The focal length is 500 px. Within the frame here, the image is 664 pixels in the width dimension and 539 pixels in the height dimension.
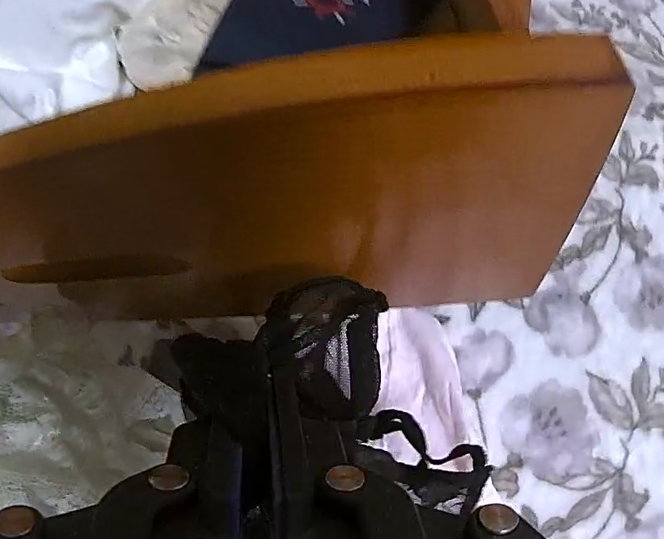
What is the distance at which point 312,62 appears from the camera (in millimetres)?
107

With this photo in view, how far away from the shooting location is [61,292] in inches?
8.45

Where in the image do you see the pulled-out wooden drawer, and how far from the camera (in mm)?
[238,163], 124 mm

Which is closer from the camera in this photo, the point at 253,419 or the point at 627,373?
the point at 253,419

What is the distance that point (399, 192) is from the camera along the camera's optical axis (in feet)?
0.454

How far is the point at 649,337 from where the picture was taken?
1.026 feet

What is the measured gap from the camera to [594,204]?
1.170 feet

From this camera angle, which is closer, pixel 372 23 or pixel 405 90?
pixel 405 90

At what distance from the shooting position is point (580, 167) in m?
0.124

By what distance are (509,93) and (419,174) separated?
0.120 feet

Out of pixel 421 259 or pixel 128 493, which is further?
pixel 421 259

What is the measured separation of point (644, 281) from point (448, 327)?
0.534ft

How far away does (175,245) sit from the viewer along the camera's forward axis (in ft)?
0.548

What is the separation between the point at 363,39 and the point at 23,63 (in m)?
0.199

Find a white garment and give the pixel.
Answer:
[69,2]

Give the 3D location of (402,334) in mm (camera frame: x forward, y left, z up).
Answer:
(327, -47, -43)

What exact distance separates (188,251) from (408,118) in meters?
0.098

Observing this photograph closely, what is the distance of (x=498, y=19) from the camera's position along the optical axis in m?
0.150

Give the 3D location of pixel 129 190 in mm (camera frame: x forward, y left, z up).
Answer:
(134, 58, 23)
